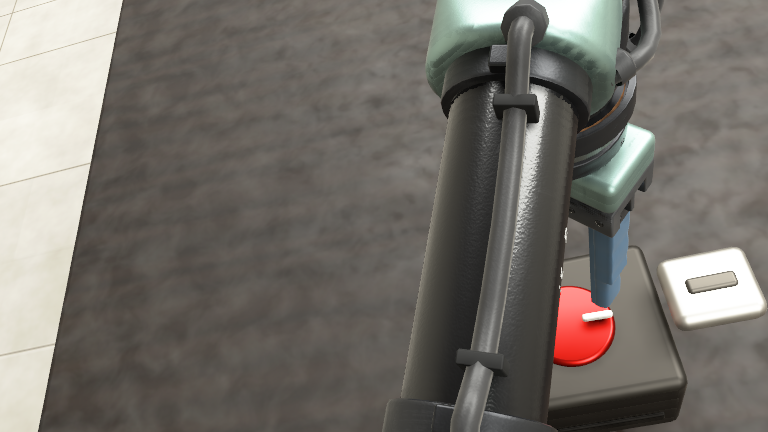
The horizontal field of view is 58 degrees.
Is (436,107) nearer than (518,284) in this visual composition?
No

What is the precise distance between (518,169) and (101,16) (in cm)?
268.8

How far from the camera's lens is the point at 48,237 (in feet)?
6.567

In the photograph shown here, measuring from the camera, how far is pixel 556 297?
0.625ft

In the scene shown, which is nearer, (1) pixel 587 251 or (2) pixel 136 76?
(1) pixel 587 251

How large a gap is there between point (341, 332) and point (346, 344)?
0.60 inches

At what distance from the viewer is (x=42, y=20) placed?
103.74 inches

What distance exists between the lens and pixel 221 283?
80.2cm

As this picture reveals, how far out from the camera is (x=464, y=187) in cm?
19.5

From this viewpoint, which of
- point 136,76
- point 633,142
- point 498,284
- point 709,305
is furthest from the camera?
point 136,76

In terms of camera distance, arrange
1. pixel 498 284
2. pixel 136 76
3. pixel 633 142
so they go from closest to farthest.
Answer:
pixel 498 284, pixel 633 142, pixel 136 76

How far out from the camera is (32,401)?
1.709 meters

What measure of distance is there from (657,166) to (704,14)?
23.0cm

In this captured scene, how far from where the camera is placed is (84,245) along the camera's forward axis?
891 millimetres

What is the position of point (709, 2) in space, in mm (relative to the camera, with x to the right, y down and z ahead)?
(392, -257, 840)

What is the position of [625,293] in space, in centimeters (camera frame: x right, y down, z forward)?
(18.3, 5.9, 53.0)

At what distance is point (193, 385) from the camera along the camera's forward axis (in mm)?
739

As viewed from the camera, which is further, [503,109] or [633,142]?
[633,142]

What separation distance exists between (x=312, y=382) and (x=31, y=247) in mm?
1598

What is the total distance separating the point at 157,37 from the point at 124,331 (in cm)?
50.7

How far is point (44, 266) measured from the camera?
194.4cm

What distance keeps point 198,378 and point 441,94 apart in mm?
591

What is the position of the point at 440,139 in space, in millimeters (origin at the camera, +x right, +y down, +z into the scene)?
(68, -91, 833)
